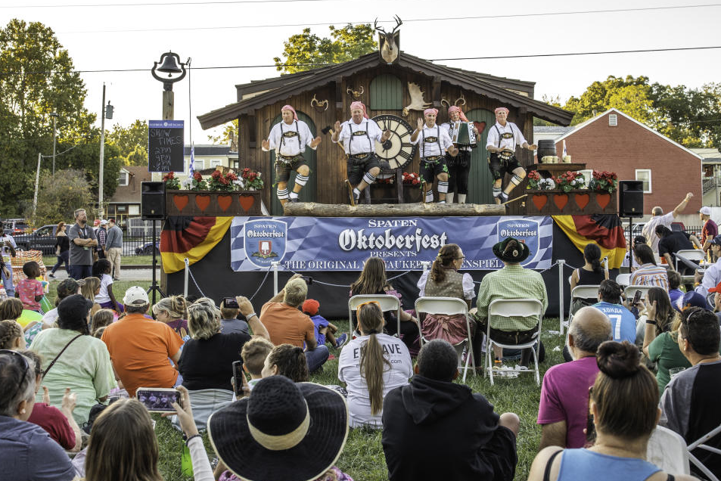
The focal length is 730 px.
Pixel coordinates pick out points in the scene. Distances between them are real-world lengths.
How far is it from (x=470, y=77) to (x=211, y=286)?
6.96m

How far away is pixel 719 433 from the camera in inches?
160

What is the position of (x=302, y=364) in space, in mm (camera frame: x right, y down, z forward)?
(-307, 654, 3885)

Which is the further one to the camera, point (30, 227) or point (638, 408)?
point (30, 227)

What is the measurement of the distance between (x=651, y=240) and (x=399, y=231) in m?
4.96

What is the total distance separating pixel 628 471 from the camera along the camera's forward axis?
231cm

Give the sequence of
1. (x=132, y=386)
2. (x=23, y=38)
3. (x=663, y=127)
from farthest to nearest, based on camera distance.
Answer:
(x=663, y=127) > (x=23, y=38) > (x=132, y=386)

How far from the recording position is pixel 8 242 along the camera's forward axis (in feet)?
44.2

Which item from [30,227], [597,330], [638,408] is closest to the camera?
[638,408]

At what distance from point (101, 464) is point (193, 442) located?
0.48 meters

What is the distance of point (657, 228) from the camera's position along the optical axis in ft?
40.5

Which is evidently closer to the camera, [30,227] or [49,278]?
[49,278]

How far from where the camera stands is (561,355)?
347 inches

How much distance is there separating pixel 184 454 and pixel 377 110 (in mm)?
11955

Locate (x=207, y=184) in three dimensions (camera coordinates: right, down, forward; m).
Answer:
(-2.63, -0.96, 12.60)

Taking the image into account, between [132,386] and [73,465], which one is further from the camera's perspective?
[132,386]

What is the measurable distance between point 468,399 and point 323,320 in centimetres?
509

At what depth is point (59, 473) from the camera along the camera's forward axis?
9.96 ft

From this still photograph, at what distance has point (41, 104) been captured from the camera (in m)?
46.7

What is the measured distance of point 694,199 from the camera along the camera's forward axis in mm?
41007

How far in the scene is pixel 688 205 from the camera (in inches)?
1618

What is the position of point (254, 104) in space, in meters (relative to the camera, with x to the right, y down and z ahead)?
(-2.17, -2.79, 14.94)

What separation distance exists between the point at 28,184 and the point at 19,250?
28.9 metres
